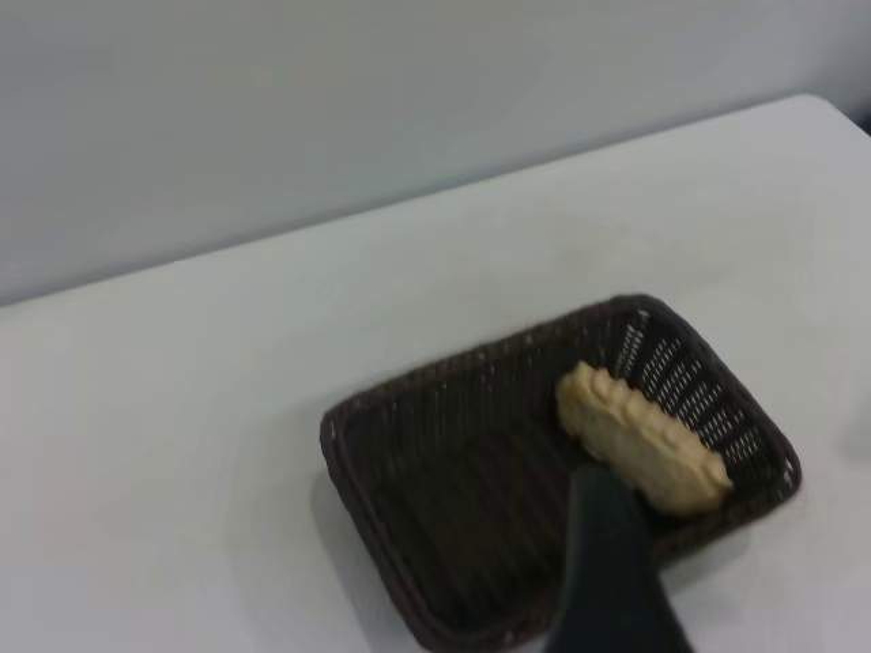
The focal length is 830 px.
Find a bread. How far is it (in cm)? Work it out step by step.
Location: (648, 448)
Edge pixels: (563, 377), (716, 505)
Size in the image = √((716 - 563)² + (505 - 377)²) = 199 px
Physical size ≈ 14.4 cm
Depth = focal length × physical size / size in the image = 830 × 14.4 / 199 = 60.1 cm
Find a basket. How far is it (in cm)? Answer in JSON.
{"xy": [452, 459], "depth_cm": 64.9}
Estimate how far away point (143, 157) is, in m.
0.694
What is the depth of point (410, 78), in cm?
75.3
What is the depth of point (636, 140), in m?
0.949
